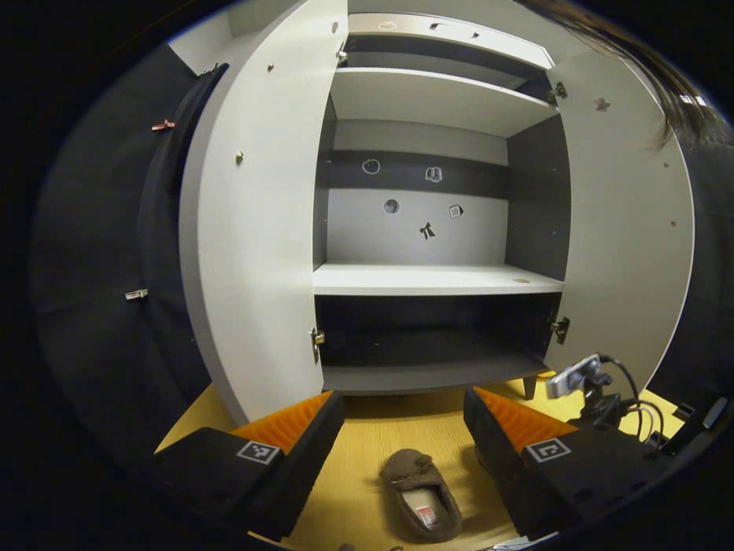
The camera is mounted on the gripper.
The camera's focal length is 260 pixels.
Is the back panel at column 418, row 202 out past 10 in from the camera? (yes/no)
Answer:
Yes
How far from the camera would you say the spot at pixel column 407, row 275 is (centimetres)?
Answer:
About 44.7 cm
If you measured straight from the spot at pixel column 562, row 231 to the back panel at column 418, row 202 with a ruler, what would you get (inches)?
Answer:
About 13.9 in
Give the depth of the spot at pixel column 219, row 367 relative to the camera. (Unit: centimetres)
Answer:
About 12.5 cm
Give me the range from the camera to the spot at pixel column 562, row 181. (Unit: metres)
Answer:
About 0.363 m
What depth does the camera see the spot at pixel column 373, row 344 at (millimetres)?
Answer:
About 541 mm
